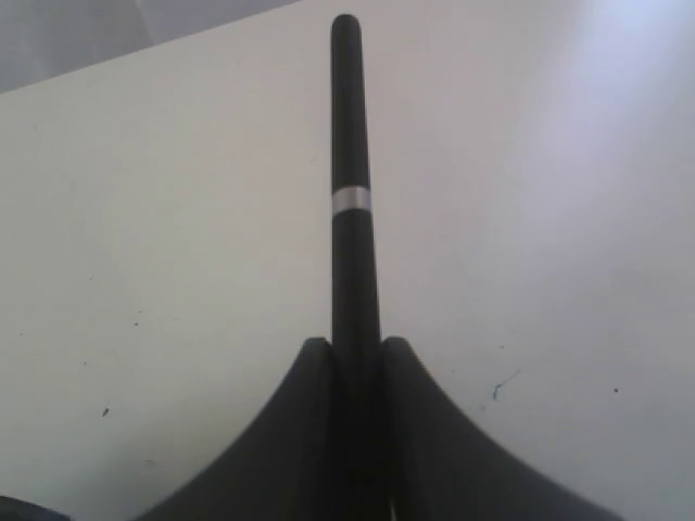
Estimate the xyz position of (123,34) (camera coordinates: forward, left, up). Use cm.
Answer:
(36.3, 15.0, 13.7)

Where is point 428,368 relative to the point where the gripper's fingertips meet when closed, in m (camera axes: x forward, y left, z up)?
(0.065, -0.027, -0.012)

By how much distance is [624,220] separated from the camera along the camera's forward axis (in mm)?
223

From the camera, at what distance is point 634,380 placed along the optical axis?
7.07 inches

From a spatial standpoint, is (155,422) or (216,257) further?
(216,257)

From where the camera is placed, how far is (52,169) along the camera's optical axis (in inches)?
10.21

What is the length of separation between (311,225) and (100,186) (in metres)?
0.103

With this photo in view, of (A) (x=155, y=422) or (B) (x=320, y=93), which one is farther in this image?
(B) (x=320, y=93)

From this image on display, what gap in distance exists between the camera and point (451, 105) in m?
0.277

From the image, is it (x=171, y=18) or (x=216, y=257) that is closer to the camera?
(x=216, y=257)

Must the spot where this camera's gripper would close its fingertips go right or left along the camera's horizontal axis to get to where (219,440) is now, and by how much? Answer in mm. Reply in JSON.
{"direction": "left", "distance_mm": 42}

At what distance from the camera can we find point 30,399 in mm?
186

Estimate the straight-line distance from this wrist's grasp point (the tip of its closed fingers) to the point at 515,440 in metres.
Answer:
0.077

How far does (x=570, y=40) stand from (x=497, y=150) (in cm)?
10.6

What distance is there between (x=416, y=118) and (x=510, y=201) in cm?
6.9

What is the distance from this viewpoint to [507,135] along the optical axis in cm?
26.0

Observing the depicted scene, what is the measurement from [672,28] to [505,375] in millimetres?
251

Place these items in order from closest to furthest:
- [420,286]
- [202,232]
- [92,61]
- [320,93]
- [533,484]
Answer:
[533,484], [420,286], [202,232], [320,93], [92,61]

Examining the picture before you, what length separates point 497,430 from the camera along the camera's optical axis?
17.1 cm

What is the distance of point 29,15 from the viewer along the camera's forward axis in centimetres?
33.2

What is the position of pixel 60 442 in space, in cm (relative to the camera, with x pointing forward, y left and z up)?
(17.6, 9.3, -6.7)

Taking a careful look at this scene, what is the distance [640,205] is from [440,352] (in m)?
0.113

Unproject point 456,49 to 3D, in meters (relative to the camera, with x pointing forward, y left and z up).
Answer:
(0.309, -0.063, 0.108)

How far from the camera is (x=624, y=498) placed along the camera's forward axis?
157 mm

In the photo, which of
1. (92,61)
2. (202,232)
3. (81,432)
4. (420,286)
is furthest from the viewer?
(92,61)

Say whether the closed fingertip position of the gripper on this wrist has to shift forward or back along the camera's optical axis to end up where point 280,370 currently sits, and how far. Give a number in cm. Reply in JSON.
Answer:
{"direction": "forward", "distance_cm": 6.7}

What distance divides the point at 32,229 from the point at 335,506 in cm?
20.5
